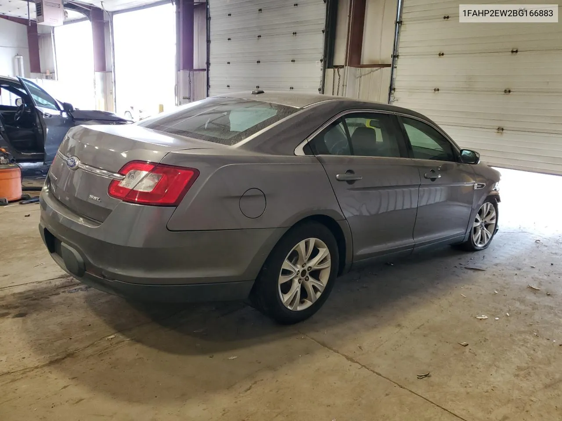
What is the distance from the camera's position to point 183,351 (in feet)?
7.88

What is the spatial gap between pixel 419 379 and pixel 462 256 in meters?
2.45

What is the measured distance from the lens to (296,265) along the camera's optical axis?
2.63 meters

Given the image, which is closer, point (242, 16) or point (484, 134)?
point (484, 134)

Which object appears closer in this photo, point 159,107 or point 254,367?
point 254,367

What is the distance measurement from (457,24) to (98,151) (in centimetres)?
645

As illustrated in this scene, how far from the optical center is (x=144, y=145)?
2182mm

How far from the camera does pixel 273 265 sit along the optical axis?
245 cm

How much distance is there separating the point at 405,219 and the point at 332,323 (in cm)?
103

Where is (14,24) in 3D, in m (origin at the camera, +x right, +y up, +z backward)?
(-12.11, 8.45, -19.12)

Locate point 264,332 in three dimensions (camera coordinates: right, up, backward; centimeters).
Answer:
(-11, -77, -266)

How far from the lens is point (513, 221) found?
6195 mm

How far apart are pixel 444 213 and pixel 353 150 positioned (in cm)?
127

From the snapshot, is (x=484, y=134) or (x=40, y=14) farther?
(x=40, y=14)

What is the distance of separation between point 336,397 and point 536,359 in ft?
4.51

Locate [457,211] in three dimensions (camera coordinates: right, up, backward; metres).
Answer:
(1.62, -0.01, -3.87)

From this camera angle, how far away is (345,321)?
2.89m

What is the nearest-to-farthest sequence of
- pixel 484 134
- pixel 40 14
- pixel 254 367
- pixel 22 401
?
pixel 22 401 < pixel 254 367 < pixel 484 134 < pixel 40 14

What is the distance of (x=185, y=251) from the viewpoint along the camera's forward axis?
212cm

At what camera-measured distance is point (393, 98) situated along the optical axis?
7.71 metres

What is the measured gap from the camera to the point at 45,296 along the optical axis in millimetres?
2924

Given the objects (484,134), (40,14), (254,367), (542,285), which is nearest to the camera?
(254,367)

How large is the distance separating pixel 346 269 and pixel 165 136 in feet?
4.99
